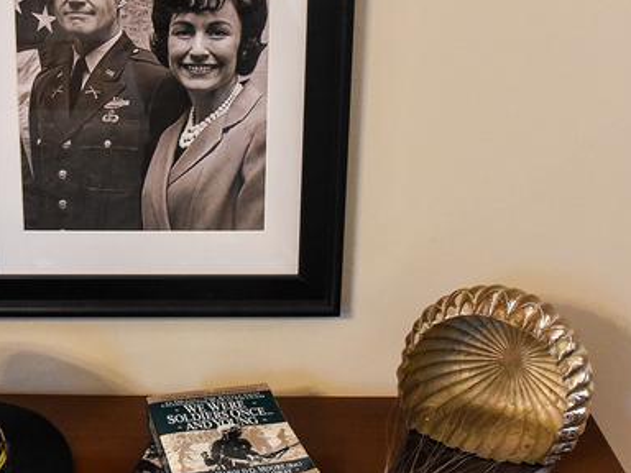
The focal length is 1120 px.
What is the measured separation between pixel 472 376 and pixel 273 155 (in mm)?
308

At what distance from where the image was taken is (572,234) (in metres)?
1.28

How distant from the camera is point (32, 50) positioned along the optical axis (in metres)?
1.12

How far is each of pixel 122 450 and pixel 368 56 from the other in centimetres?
48

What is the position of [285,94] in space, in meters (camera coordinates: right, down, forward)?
(-0.03, -0.15, 1.17)

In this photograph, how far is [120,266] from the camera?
1.20 metres

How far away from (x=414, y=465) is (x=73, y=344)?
0.41 metres

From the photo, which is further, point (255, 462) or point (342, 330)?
point (342, 330)

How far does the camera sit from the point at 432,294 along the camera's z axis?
4.20 ft

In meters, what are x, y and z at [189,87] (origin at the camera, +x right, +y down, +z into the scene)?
(-0.13, -0.15, 1.16)

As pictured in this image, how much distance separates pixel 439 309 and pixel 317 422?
0.64 feet

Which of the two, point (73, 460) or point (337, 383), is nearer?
point (73, 460)

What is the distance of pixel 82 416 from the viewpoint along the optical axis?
3.92 ft

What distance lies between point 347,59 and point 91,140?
28 centimetres

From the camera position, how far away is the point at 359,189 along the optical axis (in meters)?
1.23

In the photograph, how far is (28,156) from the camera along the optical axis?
1153 mm

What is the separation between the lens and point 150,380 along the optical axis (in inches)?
50.3

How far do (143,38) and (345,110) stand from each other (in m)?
0.22

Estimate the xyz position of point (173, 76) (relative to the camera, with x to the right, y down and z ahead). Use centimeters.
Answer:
(-15, -16, 115)

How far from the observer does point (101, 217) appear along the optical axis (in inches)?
46.6
